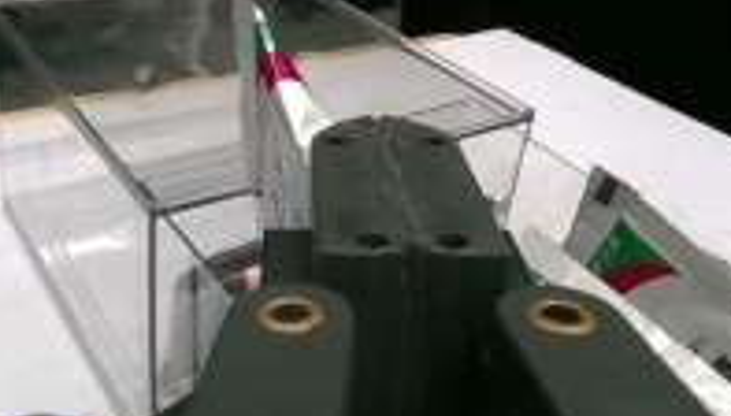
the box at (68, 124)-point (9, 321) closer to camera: the box at (68, 124)
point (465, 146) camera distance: 11.7 in
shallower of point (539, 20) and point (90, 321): point (90, 321)
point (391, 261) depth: 3.2 in
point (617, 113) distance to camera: 23.3 in
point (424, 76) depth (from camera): 13.2 in
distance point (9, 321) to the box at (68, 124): 4.2 in
